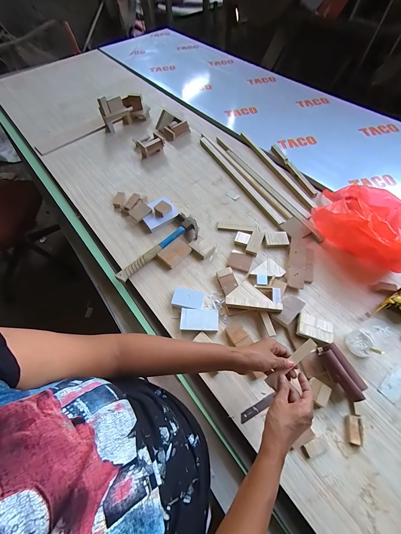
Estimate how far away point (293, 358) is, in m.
0.416
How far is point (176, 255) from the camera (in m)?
0.660
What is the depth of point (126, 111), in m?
0.954
